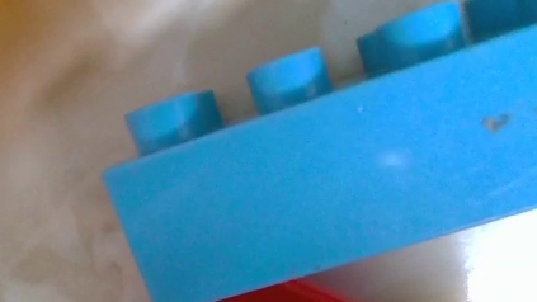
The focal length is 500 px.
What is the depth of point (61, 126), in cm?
8.8
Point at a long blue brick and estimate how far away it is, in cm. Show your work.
Pixel: (532, 118)
Opposite edges: (376, 78), (431, 237)
Apparent size = √((431 - 376)² + (237 - 78)²) = 168 px
Actual size ≈ 1.9 cm
Distance from the camera = focal length × actual size / apparent size = 500 × 1.9 / 168 = 5.7 cm
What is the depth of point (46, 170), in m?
0.091
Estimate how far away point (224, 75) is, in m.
0.084
